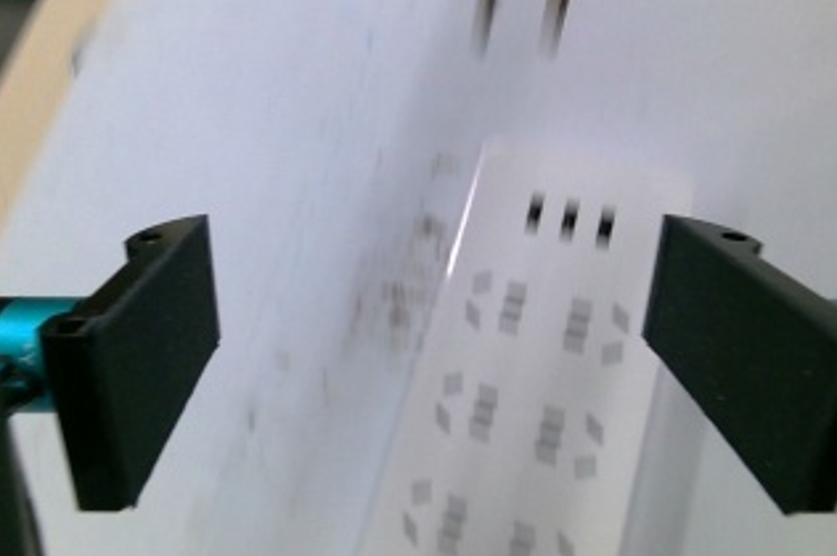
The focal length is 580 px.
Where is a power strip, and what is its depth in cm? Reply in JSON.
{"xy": [507, 477], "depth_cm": 21.1}
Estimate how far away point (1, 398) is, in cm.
6.3
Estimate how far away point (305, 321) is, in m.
0.288
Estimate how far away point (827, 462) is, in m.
0.071
